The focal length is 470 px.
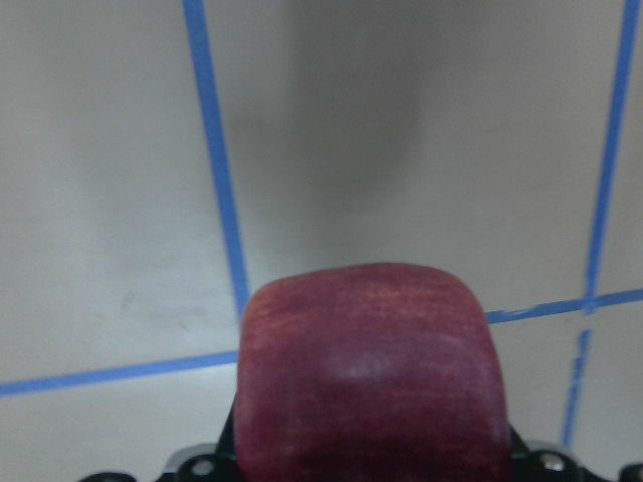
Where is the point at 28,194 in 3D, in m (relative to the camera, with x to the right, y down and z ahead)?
(-0.155, -0.025, 0.243)

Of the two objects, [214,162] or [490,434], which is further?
[214,162]

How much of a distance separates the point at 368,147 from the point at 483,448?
17.9cm

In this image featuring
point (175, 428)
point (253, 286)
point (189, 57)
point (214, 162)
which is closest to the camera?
point (189, 57)

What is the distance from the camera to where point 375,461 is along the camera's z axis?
0.117 meters

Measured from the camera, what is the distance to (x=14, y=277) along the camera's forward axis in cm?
25.8

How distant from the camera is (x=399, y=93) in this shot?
25.2cm

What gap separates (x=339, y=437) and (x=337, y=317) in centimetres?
3.1

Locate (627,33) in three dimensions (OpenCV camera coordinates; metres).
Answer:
(0.169, -0.117, 0.259)

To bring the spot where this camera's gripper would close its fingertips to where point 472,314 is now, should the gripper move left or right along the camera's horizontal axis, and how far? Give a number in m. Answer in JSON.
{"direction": "right", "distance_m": 0.032}

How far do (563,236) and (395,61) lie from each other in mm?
157

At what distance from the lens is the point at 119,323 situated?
277mm

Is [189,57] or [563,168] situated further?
[563,168]

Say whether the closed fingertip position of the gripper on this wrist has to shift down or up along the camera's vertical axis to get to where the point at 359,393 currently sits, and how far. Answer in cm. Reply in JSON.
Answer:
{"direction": "up", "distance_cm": 1.8}

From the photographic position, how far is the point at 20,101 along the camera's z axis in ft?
0.745

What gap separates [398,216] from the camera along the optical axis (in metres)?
0.278

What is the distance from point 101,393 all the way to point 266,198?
0.163 metres

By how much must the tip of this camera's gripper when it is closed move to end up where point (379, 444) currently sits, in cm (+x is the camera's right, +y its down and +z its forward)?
(0.1, -0.7, -4.3)

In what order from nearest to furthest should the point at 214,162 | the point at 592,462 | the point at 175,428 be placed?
the point at 214,162 < the point at 175,428 < the point at 592,462

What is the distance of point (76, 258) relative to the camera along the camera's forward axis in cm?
25.9

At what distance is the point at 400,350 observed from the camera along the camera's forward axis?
12.6 centimetres

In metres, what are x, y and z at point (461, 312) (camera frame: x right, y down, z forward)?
(0.041, 0.021, 0.138)

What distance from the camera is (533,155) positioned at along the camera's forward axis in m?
0.276

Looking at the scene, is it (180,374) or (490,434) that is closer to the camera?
(490,434)

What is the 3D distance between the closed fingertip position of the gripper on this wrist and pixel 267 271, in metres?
0.133

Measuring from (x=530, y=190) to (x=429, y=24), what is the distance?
11.6 centimetres

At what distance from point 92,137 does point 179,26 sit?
71 millimetres
